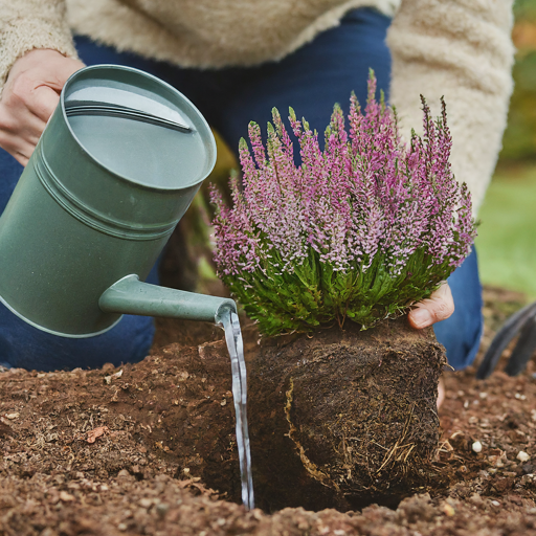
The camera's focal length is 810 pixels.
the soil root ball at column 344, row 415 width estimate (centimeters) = 13.2
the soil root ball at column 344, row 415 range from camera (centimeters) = 54.3
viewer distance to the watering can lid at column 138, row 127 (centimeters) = 53.1
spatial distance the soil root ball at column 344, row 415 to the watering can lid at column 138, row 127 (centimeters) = 23.5
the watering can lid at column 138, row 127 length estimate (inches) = 4.3
